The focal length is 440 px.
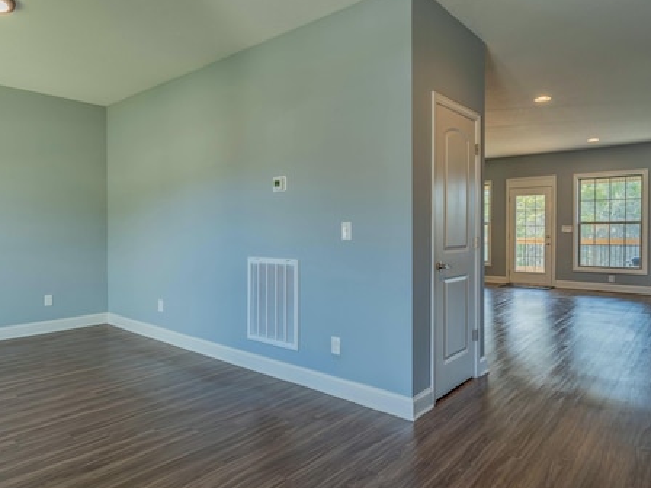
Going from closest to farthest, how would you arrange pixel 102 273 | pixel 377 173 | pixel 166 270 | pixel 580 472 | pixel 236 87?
pixel 580 472, pixel 377 173, pixel 236 87, pixel 166 270, pixel 102 273

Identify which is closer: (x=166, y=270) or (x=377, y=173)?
(x=377, y=173)

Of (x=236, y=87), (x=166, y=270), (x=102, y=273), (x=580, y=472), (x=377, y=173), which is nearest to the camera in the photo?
(x=580, y=472)

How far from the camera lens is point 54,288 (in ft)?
16.5

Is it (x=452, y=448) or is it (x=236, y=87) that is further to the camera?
(x=236, y=87)

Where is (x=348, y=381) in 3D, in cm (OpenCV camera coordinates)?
(15, 98, 317)

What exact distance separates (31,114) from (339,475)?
5070mm

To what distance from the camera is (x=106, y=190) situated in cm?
548

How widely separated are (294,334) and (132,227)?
2777 mm

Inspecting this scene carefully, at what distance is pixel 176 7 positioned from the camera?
3.01 metres

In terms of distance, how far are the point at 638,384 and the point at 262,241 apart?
10.4 feet

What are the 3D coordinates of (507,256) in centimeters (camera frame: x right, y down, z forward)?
(386, 26, 988)

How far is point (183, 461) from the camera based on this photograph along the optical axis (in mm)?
2290

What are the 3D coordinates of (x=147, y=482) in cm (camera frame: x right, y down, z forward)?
(-87, 116, 208)

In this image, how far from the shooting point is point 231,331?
3.98m

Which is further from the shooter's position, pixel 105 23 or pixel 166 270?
pixel 166 270

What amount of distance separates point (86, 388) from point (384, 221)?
102 inches

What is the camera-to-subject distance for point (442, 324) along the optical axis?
322 cm

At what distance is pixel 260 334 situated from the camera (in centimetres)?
373

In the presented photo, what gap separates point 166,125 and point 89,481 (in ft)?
11.8

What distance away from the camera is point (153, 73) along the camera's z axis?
4317 millimetres

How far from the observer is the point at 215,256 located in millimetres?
4110

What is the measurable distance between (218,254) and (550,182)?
25.3 feet
